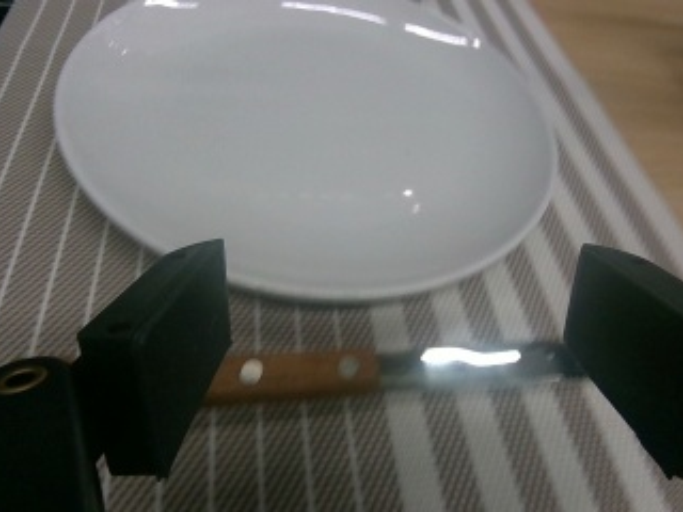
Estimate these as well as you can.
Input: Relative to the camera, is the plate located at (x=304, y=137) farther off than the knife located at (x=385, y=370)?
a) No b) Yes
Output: b
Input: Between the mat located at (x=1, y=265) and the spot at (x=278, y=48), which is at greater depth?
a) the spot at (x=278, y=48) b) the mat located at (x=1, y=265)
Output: a
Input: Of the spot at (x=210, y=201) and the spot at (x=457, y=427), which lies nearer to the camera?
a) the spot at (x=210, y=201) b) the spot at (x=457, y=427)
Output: b
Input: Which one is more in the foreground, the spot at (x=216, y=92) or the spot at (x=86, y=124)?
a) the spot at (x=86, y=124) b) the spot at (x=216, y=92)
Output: a
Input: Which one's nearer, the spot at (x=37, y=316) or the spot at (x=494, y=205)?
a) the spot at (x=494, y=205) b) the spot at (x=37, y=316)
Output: b
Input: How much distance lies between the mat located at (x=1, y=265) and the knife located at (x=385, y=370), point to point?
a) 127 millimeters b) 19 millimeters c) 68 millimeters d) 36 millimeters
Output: a
